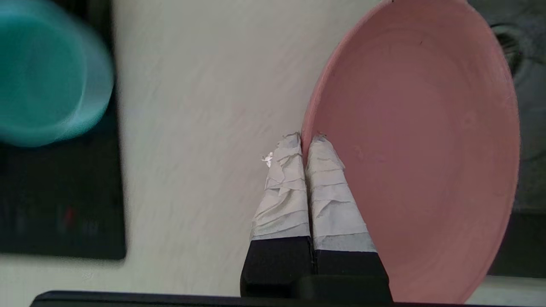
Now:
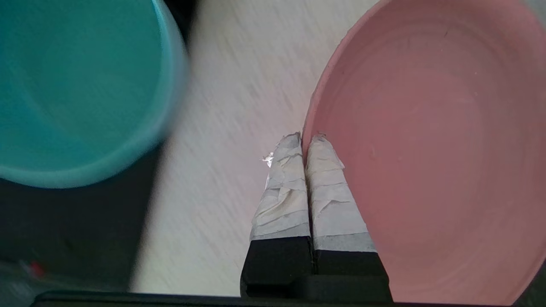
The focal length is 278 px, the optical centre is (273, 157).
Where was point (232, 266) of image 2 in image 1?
[176, 189]
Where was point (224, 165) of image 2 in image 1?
[151, 122]
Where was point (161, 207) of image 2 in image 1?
[122, 160]
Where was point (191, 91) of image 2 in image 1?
[118, 81]
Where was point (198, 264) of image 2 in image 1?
[154, 192]
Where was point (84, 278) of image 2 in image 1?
[89, 216]
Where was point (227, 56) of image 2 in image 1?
[132, 53]
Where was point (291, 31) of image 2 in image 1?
[165, 25]
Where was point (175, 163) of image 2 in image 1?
[122, 129]
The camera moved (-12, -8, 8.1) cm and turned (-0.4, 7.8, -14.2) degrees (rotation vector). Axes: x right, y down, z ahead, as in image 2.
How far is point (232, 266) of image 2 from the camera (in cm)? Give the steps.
Match in image 1: (176, 189)
Lens distortion: small
Corrected for the turn = (176, 189) rotated by (0.4, -7.8, 14.2) degrees = (126, 158)
Disparity in y = 158 - 266 = -108 px
Pixels from centre = 158 - 157 = 1 px
Depth = (focal length * move down - pixels from centre * move ahead) / disparity = (278 * (-8) - 1 * 8.1) / (-108) = (-2224 - 8.1) / (-108) = -2232.1 / (-108) = 20.7 cm
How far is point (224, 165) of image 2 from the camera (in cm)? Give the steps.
Match in image 1: (151, 122)
Lens distortion: small
Corrected for the turn = (151, 122) rotated by (0.4, -7.8, 14.2) degrees = (117, 82)
Disparity in x = 117 - 224 = -107 px
Pixels from centre = 117 - 273 = -156 px
Depth = (focal length * move right - pixels from centre * move ahead) / disparity = (278 * (-12) - (-156) * 8.1) / (-107) = (-3336 - (-1263.6)) / (-107) = -2072.4 / (-107) = 19.4 cm
